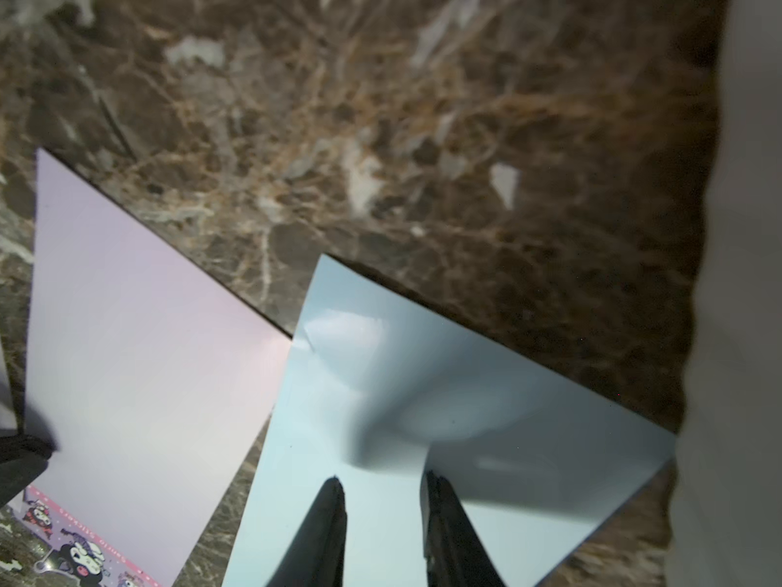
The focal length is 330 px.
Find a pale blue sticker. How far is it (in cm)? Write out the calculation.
Position in the image: (450, 387)
Endpoints: (271, 419), (608, 517)
Span in the image = sqrt((608 - 271)**2 + (517 - 419)**2) = 351 px
Physical span ~ 9.9 cm
Depth = focal length * physical span / span in the image = 330 * 9.9 / 351 = 9.3 cm
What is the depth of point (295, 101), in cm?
7.3
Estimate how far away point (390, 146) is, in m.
0.071
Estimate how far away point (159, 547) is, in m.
0.155
